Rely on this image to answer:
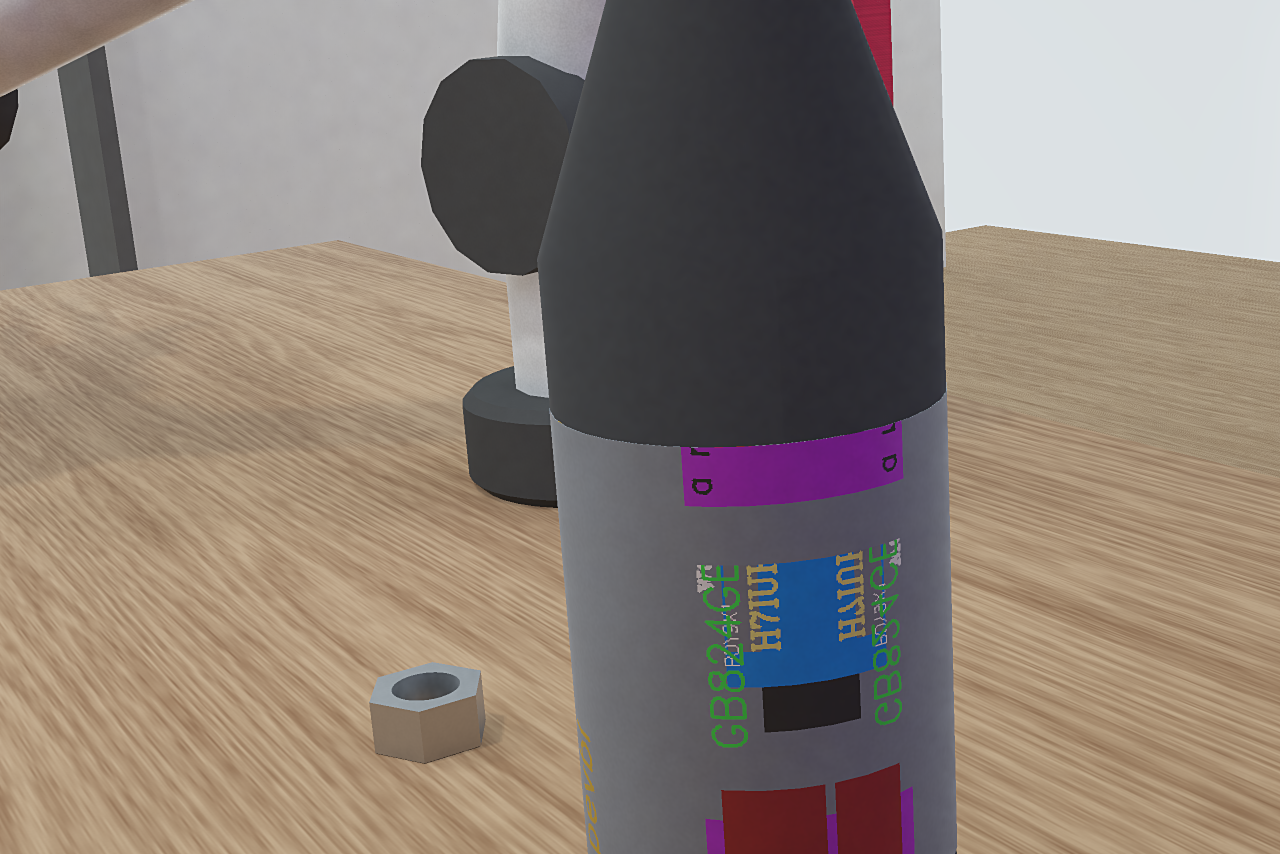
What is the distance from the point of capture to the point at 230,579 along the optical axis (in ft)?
1.762

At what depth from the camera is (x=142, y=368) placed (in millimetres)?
860

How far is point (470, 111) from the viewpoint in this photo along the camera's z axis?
0.567 m

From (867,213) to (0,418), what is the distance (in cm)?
63.8

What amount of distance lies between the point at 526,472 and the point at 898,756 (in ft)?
1.136

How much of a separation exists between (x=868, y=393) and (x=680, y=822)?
0.069 meters

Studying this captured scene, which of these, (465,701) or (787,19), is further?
(465,701)

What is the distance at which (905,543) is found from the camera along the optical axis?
0.239m

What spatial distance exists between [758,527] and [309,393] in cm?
57.6

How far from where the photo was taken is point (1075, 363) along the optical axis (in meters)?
4.288

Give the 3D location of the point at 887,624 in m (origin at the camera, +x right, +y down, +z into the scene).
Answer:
(0.035, 0.028, 0.240)

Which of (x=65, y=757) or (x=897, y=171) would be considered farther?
(x=65, y=757)

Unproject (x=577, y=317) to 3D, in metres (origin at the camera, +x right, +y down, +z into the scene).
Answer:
(-0.009, -0.015, 0.235)

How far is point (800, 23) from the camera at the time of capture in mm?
226

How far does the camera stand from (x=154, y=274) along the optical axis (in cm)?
115.8

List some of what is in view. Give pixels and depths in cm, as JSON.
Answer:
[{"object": "nut", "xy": [428, 712], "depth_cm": 39.7}]

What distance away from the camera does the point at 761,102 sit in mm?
223

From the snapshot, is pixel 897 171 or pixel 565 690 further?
pixel 565 690
